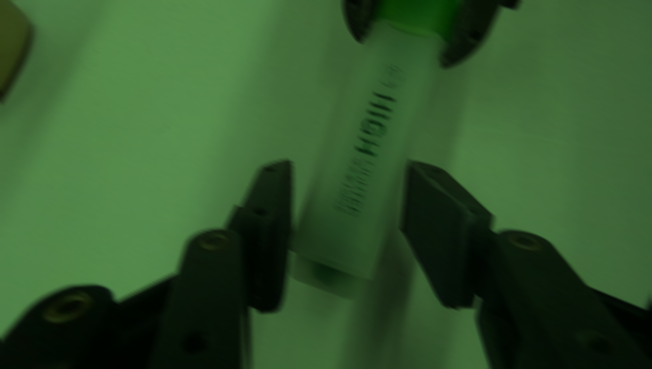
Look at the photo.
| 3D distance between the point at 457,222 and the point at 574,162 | 7.8 centimetres |
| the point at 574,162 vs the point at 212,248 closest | the point at 212,248 |
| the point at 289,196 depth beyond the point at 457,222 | 2.1 centimetres |
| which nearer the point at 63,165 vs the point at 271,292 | the point at 271,292 |
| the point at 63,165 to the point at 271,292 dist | 14.0 centimetres |
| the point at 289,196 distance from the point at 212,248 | 3.2 centimetres |
